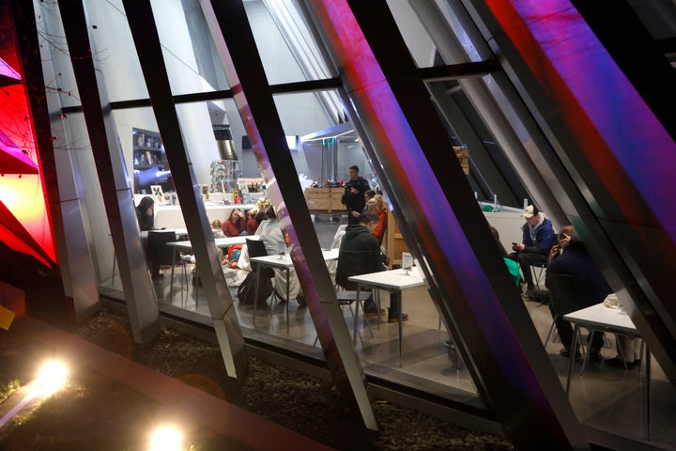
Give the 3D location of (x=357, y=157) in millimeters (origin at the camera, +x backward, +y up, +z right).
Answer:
(-18219, 2256, 638)

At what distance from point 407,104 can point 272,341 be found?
328 centimetres

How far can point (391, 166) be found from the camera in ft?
11.4

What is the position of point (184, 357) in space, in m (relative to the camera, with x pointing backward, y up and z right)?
(-5.32, -1.28, -1.49)

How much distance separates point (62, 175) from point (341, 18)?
14.1ft

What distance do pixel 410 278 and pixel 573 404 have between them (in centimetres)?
176

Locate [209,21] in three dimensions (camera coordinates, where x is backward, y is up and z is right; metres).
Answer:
(-4.23, 1.57, -0.99)

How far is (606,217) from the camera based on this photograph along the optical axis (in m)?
2.52

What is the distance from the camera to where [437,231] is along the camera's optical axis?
3189 millimetres

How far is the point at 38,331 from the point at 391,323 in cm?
389

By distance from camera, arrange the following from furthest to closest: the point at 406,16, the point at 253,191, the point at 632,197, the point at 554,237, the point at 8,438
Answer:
1. the point at 253,191
2. the point at 554,237
3. the point at 406,16
4. the point at 8,438
5. the point at 632,197

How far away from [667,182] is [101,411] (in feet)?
12.9

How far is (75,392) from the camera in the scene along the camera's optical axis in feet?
14.3

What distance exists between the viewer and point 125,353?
17.8 feet

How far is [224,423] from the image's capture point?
358cm

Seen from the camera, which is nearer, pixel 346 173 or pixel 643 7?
pixel 643 7

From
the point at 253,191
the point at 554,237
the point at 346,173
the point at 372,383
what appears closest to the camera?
the point at 372,383

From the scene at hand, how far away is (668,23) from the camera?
12.9 feet

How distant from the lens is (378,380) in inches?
171

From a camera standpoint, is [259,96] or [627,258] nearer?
[627,258]

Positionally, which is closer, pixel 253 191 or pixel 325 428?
pixel 325 428

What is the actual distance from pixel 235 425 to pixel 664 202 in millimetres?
2757

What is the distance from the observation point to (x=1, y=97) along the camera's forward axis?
657cm
